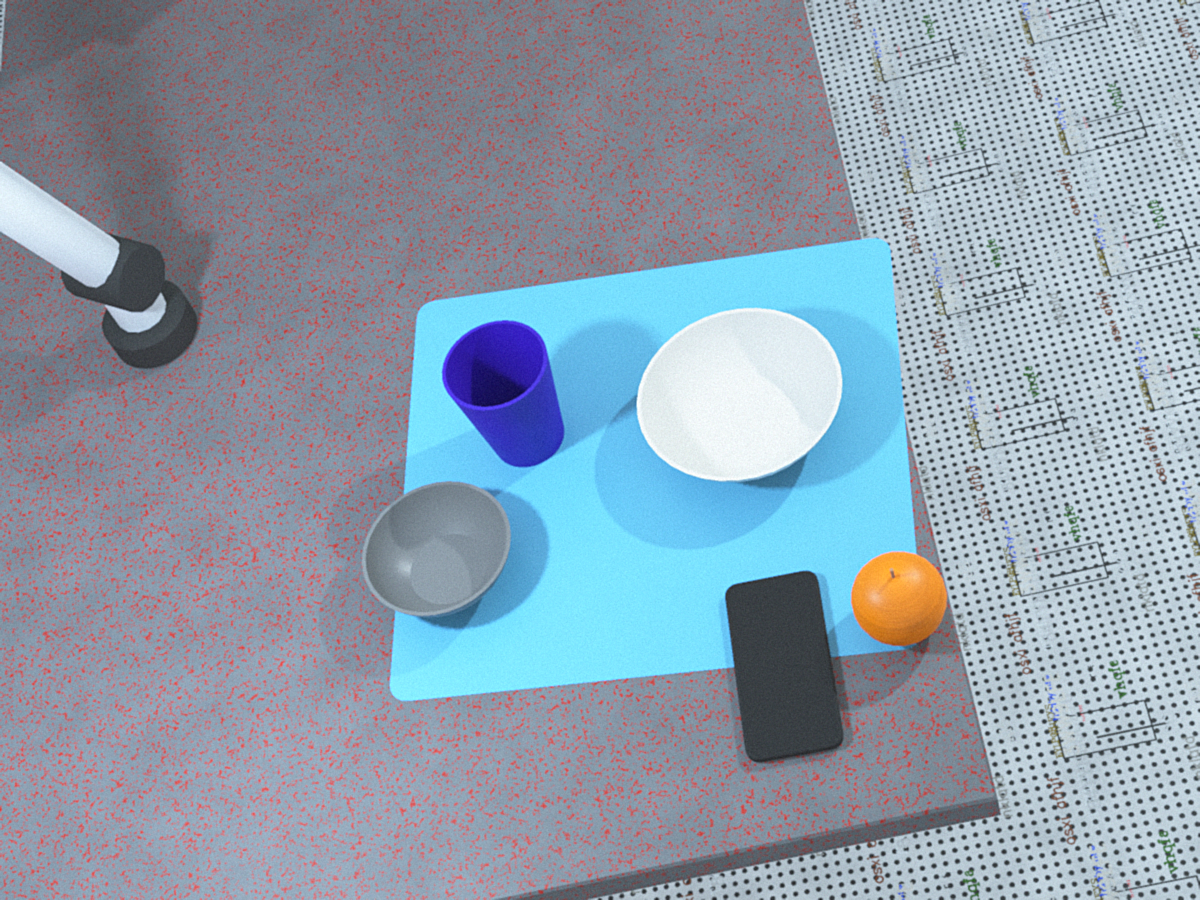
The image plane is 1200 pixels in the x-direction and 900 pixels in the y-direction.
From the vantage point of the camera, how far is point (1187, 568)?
2.483m

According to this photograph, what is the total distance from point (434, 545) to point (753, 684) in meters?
0.286

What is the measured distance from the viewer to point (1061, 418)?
8.651 ft

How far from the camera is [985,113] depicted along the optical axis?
9.634 feet

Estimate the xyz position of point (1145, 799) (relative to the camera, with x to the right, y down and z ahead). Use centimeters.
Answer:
(60.8, 38.9, 234.2)

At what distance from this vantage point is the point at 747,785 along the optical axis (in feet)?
4.739

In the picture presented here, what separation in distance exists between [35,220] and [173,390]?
0.218 meters

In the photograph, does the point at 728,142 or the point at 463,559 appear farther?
the point at 728,142

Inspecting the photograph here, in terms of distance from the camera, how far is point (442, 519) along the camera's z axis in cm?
161.3

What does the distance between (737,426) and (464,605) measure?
9.92 inches

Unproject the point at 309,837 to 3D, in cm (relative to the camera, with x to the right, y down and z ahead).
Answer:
(-20.8, 27.7, 150.4)

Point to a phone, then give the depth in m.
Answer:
[783,667], 1.478 m

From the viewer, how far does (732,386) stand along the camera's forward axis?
1.626 metres

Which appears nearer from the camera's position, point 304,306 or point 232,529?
point 232,529

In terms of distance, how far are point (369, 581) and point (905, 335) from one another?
4.426ft

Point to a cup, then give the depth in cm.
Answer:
(499,379), 163.5 cm

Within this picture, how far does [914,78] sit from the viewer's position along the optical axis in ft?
9.853

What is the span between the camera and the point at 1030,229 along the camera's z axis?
2808mm

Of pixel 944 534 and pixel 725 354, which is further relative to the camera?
pixel 944 534
